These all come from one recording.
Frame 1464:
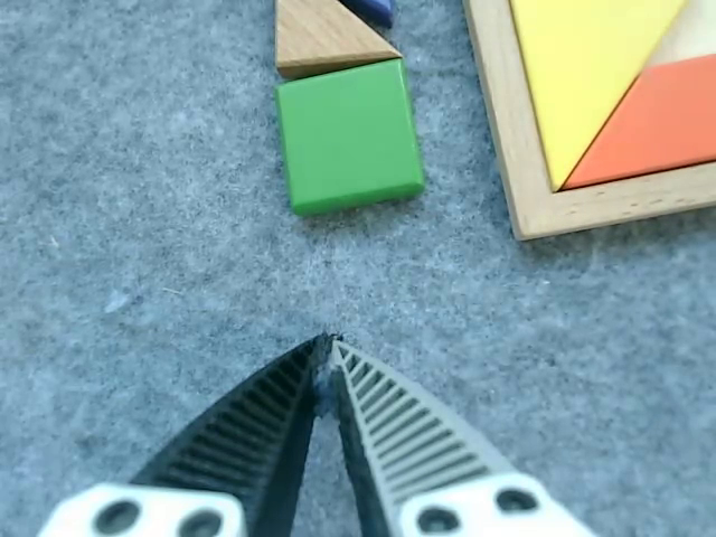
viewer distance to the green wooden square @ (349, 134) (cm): 12.9
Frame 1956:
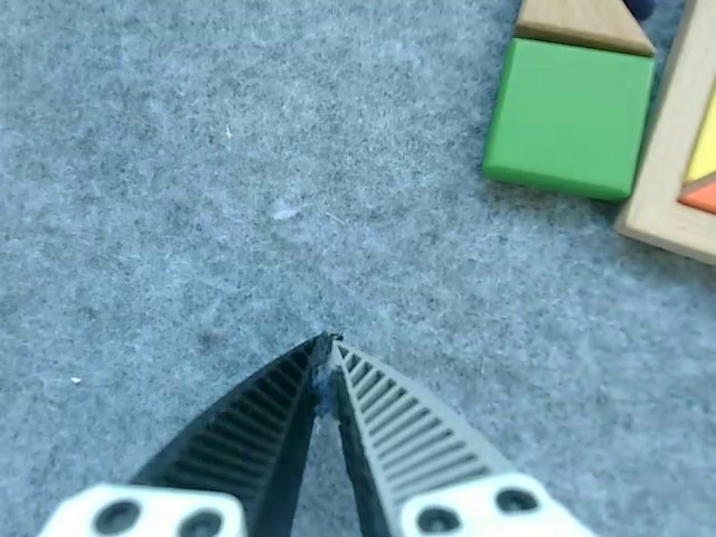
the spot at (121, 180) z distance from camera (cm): 14.4
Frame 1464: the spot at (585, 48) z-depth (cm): 12.1
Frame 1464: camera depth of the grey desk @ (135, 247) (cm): 14.3
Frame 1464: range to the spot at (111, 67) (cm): 15.0
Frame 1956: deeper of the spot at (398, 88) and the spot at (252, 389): spot at (398, 88)
